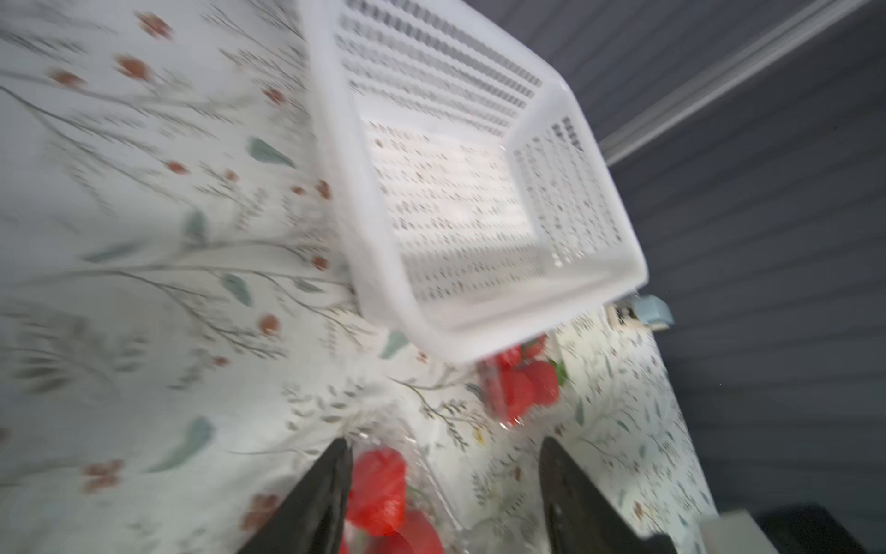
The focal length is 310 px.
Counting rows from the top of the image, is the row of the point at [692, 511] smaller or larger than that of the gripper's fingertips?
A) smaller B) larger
B
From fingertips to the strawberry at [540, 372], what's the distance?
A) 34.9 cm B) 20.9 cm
B
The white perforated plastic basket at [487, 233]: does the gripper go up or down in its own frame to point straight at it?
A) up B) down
B
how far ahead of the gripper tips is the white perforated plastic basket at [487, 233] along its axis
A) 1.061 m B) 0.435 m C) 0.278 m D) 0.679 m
C
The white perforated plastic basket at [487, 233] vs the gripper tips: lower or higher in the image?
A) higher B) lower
A
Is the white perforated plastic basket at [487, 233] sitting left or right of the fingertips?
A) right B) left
A
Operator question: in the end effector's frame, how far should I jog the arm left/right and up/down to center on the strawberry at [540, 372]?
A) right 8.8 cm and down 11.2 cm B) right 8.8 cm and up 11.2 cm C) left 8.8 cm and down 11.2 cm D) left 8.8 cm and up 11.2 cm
A
